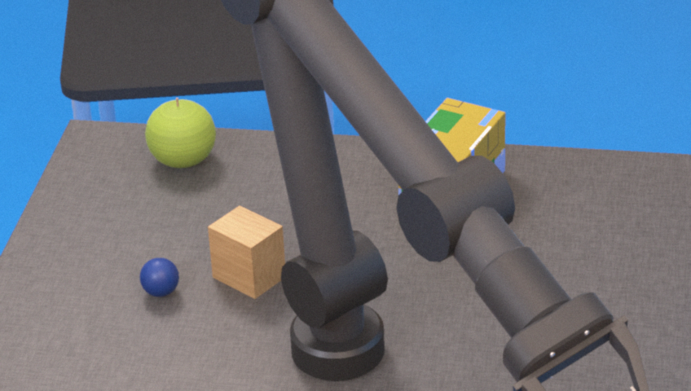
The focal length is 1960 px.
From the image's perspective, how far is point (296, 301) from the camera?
1845 mm

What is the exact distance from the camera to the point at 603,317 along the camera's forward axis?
5.208 ft

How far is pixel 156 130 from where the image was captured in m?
2.139

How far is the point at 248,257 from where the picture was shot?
195.0 centimetres

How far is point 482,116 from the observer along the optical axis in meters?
2.099

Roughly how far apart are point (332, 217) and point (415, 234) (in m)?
0.144

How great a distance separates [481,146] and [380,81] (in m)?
0.404

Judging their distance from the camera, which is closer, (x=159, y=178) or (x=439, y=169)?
(x=439, y=169)

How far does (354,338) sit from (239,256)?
168 mm

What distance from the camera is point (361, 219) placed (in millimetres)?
2083

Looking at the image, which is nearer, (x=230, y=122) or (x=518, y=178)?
(x=518, y=178)

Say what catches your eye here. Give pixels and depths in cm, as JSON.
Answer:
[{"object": "ball", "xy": [159, 277], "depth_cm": 195.9}]

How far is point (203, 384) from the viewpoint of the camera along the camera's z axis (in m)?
1.868

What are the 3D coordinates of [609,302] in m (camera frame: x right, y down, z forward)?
(0.263, 0.107, 1.949)

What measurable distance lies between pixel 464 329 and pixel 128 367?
12.97 inches

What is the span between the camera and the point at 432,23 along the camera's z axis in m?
4.077

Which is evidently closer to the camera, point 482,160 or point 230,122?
point 482,160

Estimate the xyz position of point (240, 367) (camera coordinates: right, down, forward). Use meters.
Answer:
(-0.101, 0.166, 1.887)
